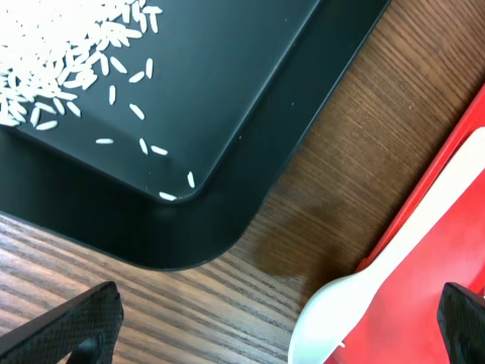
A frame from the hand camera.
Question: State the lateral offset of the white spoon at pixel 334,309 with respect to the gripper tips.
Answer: 2.4 centimetres to the right

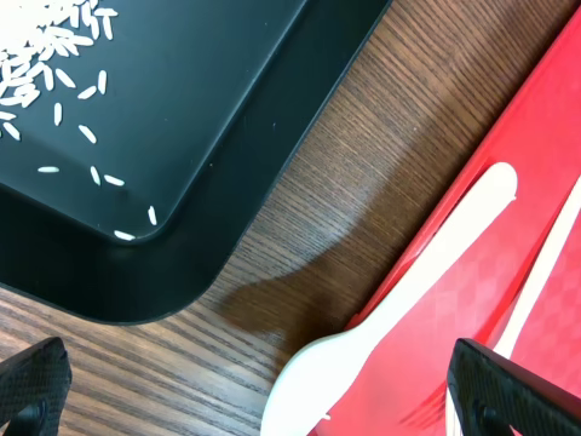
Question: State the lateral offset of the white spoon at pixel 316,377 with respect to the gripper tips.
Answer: 2.1 centimetres to the right

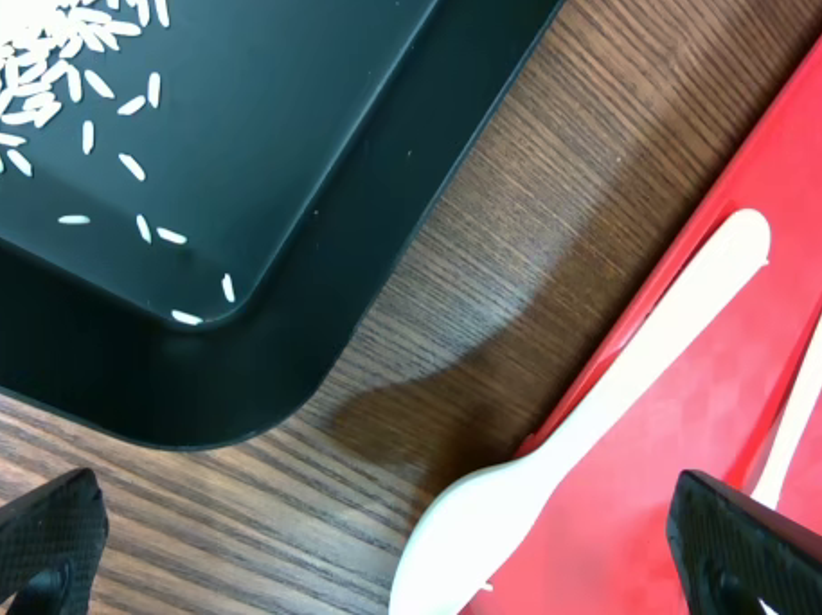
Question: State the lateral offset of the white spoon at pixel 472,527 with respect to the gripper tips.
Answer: 2.1 centimetres to the right

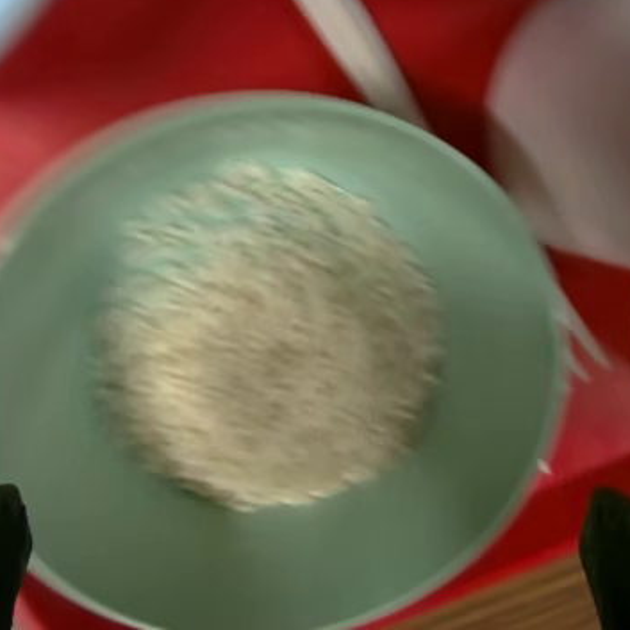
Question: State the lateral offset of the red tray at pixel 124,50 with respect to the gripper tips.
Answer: 4.0 centimetres to the left

